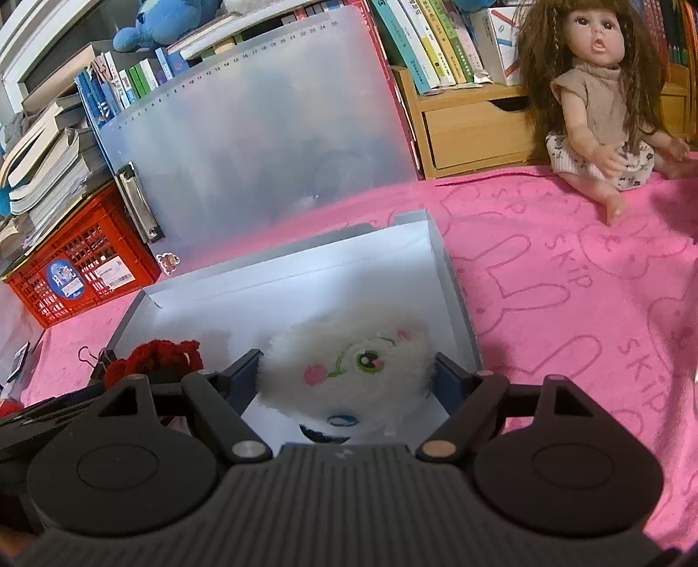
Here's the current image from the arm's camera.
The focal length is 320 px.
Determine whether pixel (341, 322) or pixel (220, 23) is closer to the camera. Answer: pixel (341, 322)
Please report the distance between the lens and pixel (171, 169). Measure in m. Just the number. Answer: 0.311
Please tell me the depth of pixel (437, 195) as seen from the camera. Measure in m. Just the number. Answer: 0.305
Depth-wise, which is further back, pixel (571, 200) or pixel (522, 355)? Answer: pixel (571, 200)
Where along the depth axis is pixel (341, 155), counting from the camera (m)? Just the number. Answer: 0.319
